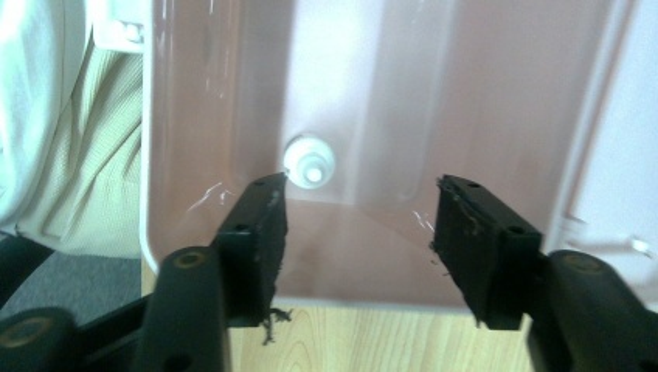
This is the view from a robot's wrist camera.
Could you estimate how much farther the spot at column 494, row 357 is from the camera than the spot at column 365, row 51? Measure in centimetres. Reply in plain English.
Looks like 8.0 cm.

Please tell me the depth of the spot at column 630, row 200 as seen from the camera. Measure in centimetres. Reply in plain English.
17.3 cm.

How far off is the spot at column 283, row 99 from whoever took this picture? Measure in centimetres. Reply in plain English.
The spot at column 283, row 99 sits about 23.1 cm away.

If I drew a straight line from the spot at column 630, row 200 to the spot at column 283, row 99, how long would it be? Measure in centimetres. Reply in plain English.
~20.7 cm

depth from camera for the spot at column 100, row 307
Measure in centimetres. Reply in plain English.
It's 86.0 cm away.

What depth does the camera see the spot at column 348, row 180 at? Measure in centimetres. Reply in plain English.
Maybe 24.9 cm.

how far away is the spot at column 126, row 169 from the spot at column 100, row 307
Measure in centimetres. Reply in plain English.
It's about 79.9 cm.

